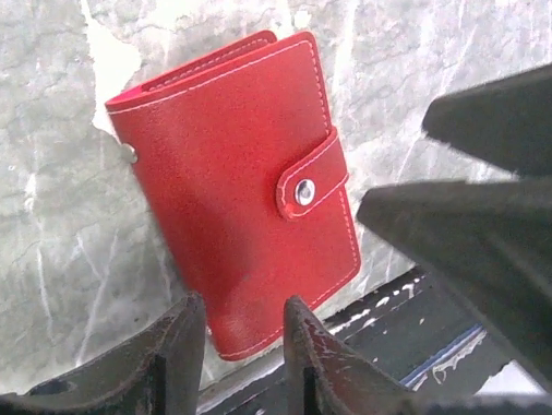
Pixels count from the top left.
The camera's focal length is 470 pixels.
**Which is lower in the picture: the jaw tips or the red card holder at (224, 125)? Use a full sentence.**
In the picture, the jaw tips appear lower than the red card holder at (224, 125).

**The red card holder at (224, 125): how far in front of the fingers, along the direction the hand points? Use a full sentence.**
Only counting the approach direction, the red card holder at (224, 125) is forward of the fingertip plane by 0.047 m.

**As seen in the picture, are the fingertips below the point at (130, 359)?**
No.

